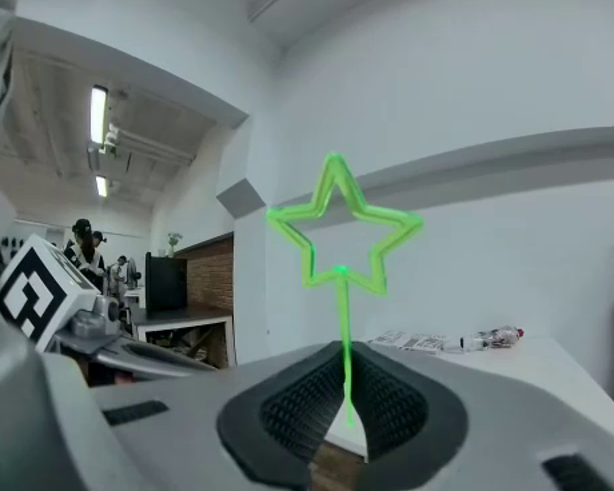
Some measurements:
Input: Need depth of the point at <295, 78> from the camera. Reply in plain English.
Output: Somewhere near 1366 millimetres.
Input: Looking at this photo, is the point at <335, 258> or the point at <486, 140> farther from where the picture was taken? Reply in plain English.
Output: The point at <335, 258> sits farther back.
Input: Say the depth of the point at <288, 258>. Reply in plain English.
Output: It's roughly 1291 millimetres from the lens.
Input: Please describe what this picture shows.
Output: A gripper with dark, textured fingers holds a green star-shaped wand in a white-walled room, with people and furniture visible in the background on the left.
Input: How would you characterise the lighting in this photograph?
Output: Bright and fairly even
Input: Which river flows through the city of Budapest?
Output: The Danube
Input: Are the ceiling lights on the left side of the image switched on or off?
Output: The ceiling lights are switched on.
